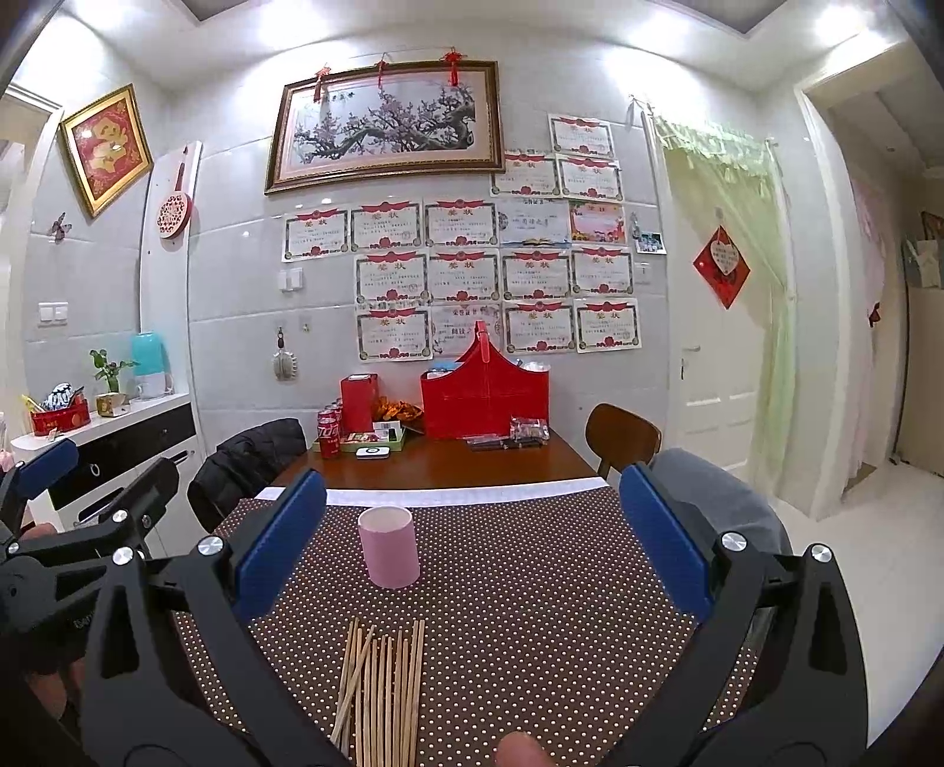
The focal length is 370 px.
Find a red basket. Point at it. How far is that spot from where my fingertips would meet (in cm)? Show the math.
Where the fingertips would meet: pixel (476, 464), depth ~ 12.9 cm
Red basket: pixel (479, 397), depth ~ 115.0 cm
Ahead = object depth - fingertip depth = 115.0 - 12.9 = 102.1 cm
Right of the fingertips ~ 2.0 cm
Down from the fingertips ~ 7.0 cm
Total distance = sqrt(ahead**2 + right**2 + down**2) = sqrt(102.1**2 + 2.0**2 + 7.0**2) = 102.4 cm
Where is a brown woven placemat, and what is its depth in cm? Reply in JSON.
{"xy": [555, 629], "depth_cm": 36.5}
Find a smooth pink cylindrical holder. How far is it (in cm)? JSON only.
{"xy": [388, 534], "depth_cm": 45.1}
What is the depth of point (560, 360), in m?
1.364
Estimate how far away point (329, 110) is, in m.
1.172
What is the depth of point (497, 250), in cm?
130.4
